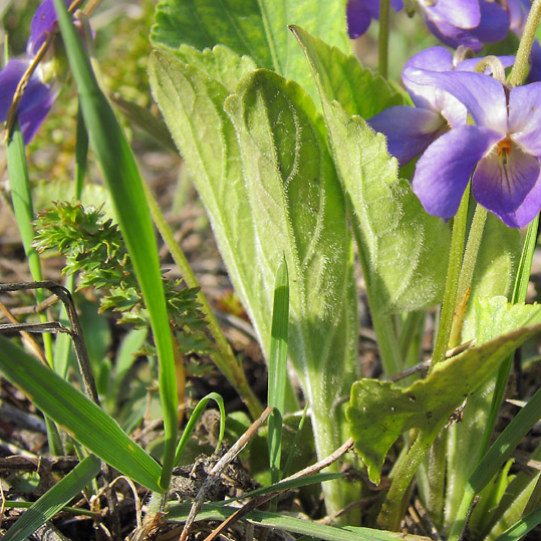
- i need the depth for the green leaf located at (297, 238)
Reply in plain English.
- Close to 9.7 centimeters.
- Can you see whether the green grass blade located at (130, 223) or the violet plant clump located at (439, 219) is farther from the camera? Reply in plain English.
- the violet plant clump
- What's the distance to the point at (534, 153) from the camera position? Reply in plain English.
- It's 8.6 centimeters away.
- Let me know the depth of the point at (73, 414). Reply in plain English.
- About 8.3 centimeters from the camera.
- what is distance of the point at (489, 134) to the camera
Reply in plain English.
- I'd say 8.6 centimeters.
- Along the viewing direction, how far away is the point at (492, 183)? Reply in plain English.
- Around 8.7 centimeters.
